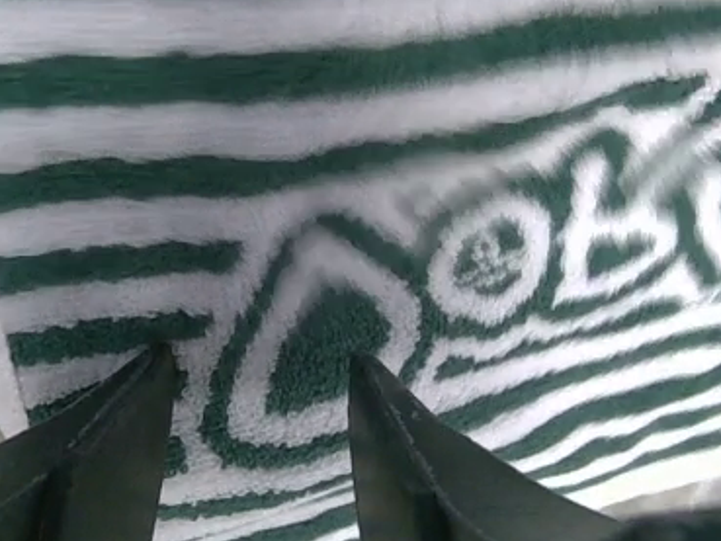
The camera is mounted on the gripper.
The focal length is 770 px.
**So which is further, the spot at (182,495) or the spot at (184,106)?**
spot at (182,495)

**How far is the spot at (182,108) from me, looking through this camera? Report lengths in m. Number only.**
0.120

**What's the depth to the spot at (28,346)? Report lengths in m. Number only.**
0.133

**which is deeper the spot at (696,84) or the spot at (51,307)**
spot at (696,84)

**How far is the spot at (90,38) from where the picture was taken? Report lengths in m. Number only.**
0.108

